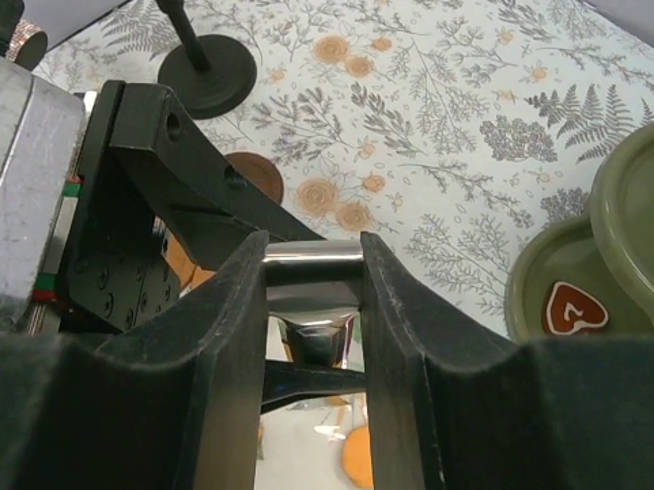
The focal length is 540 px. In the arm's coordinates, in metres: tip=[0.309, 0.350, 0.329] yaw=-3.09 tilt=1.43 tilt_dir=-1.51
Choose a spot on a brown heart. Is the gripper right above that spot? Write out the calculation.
Brown heart: at (573, 312)
Spot straight below the gripper: (370, 411)
Gap right in the picture ~ 0.162 m
Gap up in the picture ~ 0.066 m
Picture right, in the arm's axes = (cos(yaw), sin(yaw)) = (cos(-3.09), sin(-3.09)) = (-0.999, -0.052)
Picture up, in the arm's axes = (-sin(yaw), cos(yaw)) = (0.052, -0.999)
Move = gap right * picture right + gap up * picture up = 0.162 * (-0.999, -0.052) + 0.066 * (0.052, -0.999) = (-0.158, -0.074) m
Goal = tip + move = (0.309, 0.350) + (-0.158, -0.074) = (0.151, 0.276) m
Length of the move = sqrt((-0.158)**2 + (-0.074)**2) = 0.174 m
Lined up (within 0.02 m)? 0.174 >= 0.02, so no
